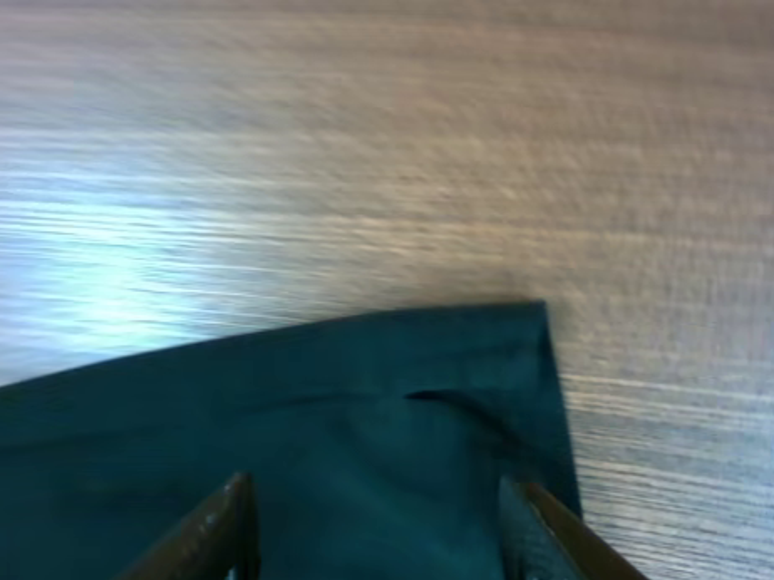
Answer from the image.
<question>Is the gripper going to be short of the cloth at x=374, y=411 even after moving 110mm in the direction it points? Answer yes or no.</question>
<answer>No.</answer>
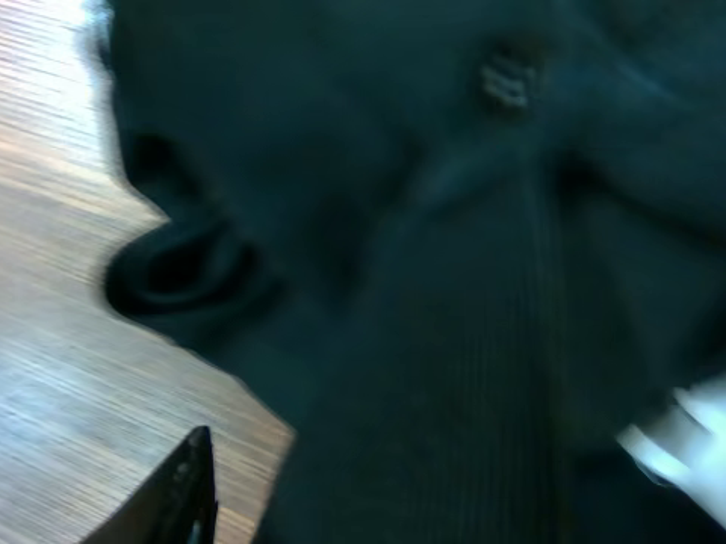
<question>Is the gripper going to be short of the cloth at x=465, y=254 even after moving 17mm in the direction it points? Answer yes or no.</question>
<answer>Yes.</answer>
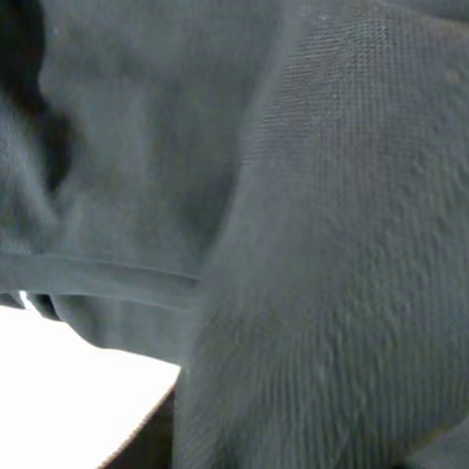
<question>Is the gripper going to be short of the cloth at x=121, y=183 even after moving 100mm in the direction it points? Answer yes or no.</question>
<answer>No.</answer>
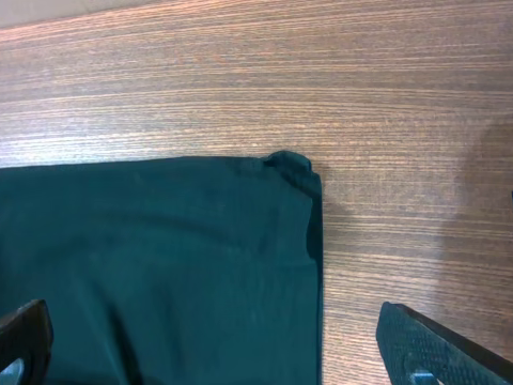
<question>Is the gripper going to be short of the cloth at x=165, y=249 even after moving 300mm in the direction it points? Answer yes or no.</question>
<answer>No.</answer>
